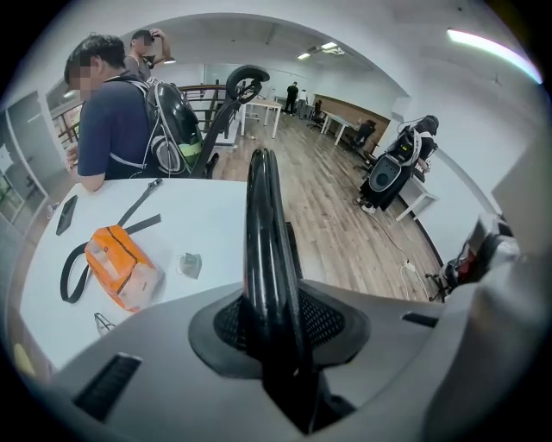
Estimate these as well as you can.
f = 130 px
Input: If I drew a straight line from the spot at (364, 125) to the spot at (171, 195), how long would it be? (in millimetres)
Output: 4249 mm.
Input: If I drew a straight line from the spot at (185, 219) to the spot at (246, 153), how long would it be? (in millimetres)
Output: 2058 mm.
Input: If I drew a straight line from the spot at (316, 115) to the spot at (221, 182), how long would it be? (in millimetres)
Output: 5486 mm.
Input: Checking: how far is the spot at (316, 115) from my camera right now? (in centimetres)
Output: 403.9 cm.
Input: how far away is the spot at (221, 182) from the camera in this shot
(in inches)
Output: 13.4 in.
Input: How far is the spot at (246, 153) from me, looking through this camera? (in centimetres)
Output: 199.5 cm.
